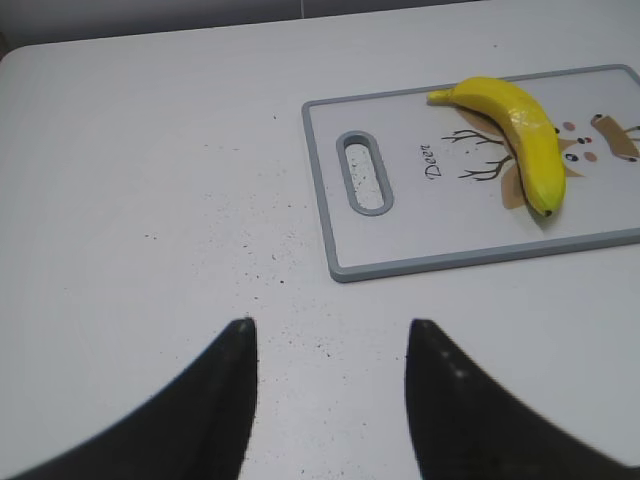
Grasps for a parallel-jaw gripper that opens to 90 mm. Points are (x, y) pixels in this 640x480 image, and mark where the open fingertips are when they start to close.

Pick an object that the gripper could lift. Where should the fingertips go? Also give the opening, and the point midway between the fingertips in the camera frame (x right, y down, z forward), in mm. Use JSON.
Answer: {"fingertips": [[477, 129], [568, 159]], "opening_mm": 83, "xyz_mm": [182, -75, 453]}

